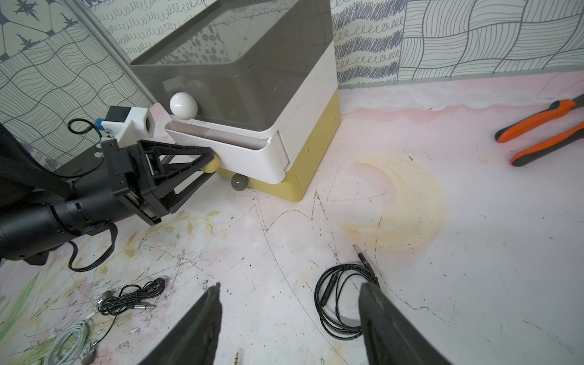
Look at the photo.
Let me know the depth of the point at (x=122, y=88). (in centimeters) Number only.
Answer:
67.7
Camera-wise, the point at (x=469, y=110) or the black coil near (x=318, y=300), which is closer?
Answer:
black coil near (x=318, y=300)
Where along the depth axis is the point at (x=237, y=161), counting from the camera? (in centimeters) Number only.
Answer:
26.6
